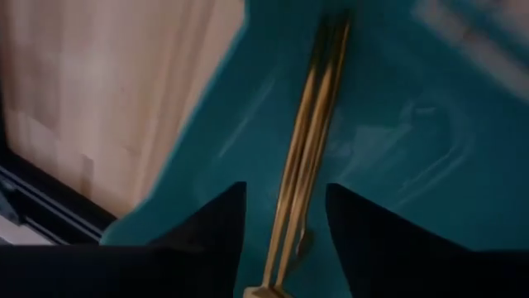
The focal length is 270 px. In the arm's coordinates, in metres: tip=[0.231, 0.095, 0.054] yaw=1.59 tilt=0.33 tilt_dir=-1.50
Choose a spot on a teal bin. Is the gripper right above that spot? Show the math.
Teal bin: pixel (426, 150)
Where the gripper would land: (313, 154)
Offset right in the picture ≈ 0.062 m
Offset up in the picture ≈ 0.004 m
Picture right, in the arm's axes = (cos(yaw), sin(yaw)) = (cos(1.59), sin(1.59)) = (-0.019, 1.000)
Picture up, in the arm's axes = (-sin(yaw), cos(yaw)) = (-1.000, -0.019)
Move = offset right · picture right + offset up · picture up = 0.062 · (-0.019, 1.000) + 0.004 · (-1.000, -0.019) = (-0.005, 0.062) m
Goal = tip + move = (0.231, 0.095) + (-0.005, 0.062) = (0.226, 0.157) m
Length of the move = √((-0.005)² + 0.062²) = 0.062 m
Lined up (within 0.02 m)? 0.062 ≥ 0.02, so no
